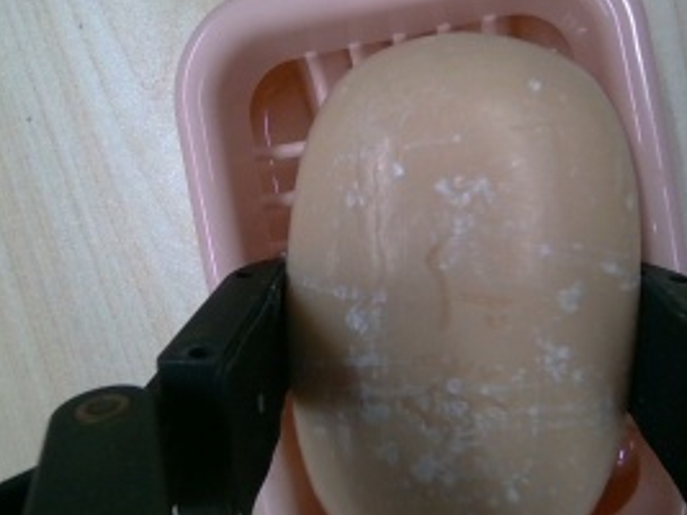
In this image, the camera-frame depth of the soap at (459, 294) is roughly 7.1 cm.
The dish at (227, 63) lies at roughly 10.3 cm from the camera.
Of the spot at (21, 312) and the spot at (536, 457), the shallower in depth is the spot at (536, 457).
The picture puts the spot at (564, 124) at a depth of 7.0 cm.
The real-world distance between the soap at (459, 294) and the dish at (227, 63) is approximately 6.2 cm.
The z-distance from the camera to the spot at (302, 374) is 8.4 cm.
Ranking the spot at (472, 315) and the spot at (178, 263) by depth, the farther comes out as the spot at (178, 263).
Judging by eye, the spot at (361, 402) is 7.8 cm from the camera.
